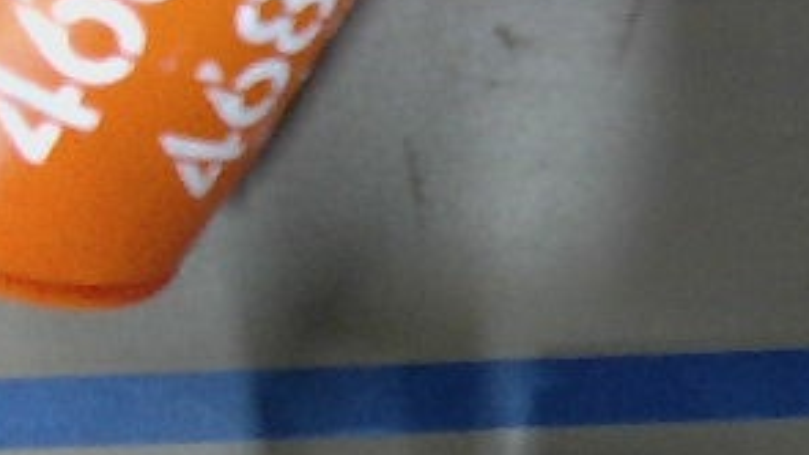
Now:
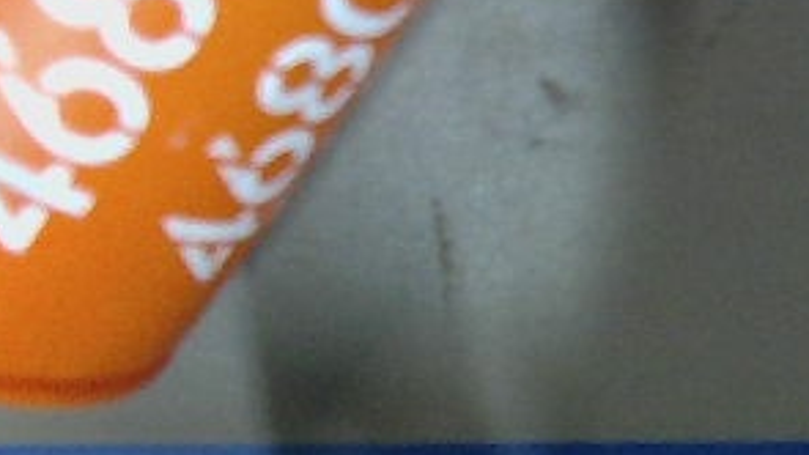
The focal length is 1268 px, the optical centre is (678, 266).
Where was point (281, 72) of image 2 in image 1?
[256, 5]
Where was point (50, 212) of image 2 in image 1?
[64, 128]
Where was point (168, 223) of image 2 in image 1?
[165, 140]
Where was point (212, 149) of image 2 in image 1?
[200, 73]
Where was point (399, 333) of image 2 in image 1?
[379, 262]
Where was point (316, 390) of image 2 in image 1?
[307, 317]
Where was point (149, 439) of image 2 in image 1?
[159, 368]
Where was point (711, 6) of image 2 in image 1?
out of view
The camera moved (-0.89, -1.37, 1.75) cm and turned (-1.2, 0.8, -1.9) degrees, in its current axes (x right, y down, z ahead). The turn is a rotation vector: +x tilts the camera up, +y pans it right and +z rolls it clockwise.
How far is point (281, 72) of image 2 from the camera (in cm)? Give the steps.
Same point in image 1: (256, 5)
Lens distortion: small
Corrected for the turn = (256, 5) rotated by (1.2, -0.8, 1.9) degrees = (244, -38)
Parallax in y = -38 - 72 = -110 px
Pixels from centre = -38 - 266 = -304 px
Depth = (focal length * move down - pixels from centre * move ahead) / parallax = (1268 * (-1.37) - (-304) * 1.75) / (-110) = (-1737.16 - (-532)) / (-110) = -1205.16 / (-110) = 11.0 cm
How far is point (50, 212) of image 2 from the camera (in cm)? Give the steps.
Same point in image 1: (64, 128)
Lens distortion: small
Corrected for the turn = (64, 128) rotated by (1.2, -0.8, 1.9) degrees = (46, 79)
Parallax in y = 79 - 212 = -133 px
Pixels from centre = 79 - 266 = -187 px
Depth = (focal length * move down - pixels from centre * move ahead) / parallax = (1268 * (-1.37) - (-187) * 1.75) / (-133) = (-1737.16 - (-327.25)) / (-133) = -1409.91 / (-133) = 10.6 cm
